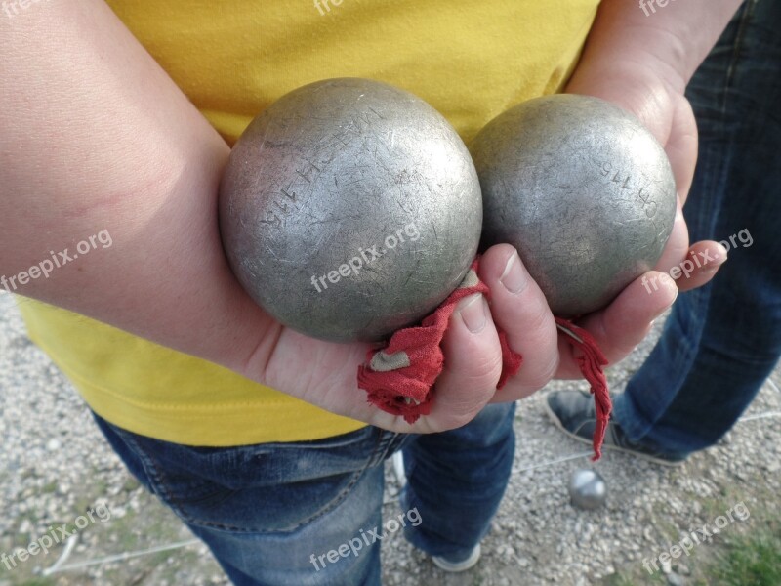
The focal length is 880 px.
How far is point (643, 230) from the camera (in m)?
0.275
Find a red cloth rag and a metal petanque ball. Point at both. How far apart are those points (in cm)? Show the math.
Red cloth rag: pixel (425, 362), depth ≈ 26.0 cm
Metal petanque ball: pixel (350, 209), depth ≈ 24.6 cm
Difference in the image plane ≈ 4.9 cm
Depth difference = 26.0 - 24.6 = 1.4 cm
Total distance = √(difference in the image plane² + depth difference²) = √(4.9² + 1.4²) = 5.1 cm
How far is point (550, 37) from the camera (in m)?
0.290
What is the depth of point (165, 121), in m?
0.243
